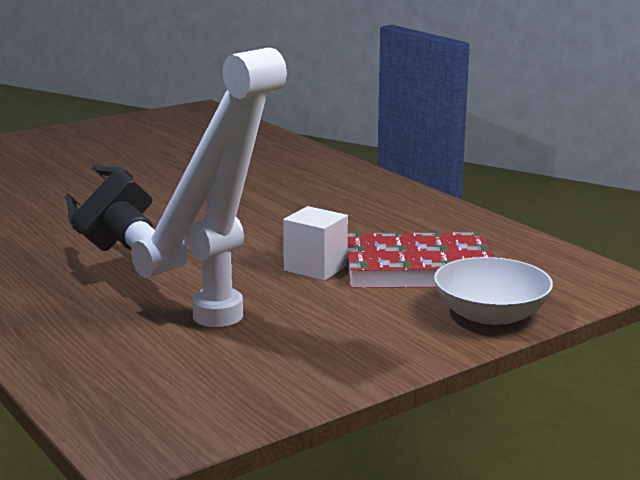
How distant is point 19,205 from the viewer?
193.9 centimetres

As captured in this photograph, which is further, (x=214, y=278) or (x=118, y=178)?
(x=118, y=178)

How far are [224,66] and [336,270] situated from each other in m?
0.46

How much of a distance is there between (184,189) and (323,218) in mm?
296

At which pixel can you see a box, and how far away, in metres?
[315,242], 1.613 metres

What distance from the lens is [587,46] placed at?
3.81 metres

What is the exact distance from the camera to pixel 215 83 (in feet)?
15.46

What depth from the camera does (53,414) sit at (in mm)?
1266

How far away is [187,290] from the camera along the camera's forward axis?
1.59 metres

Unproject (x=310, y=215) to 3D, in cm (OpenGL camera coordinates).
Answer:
(-1.4, 3.7, -164.6)

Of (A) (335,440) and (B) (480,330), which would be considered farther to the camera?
(A) (335,440)

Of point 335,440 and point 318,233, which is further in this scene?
point 335,440

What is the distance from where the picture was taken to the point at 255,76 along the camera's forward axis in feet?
4.20

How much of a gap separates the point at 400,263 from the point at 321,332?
0.21 metres

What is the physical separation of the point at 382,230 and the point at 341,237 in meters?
0.19

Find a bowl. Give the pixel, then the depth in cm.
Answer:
(493, 288), 156.7 cm

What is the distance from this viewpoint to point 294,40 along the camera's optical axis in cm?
443.2

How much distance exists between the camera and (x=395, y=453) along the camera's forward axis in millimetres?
2290

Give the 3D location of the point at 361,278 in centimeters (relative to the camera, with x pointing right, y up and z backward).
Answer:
(6.1, -5.7, -159.8)
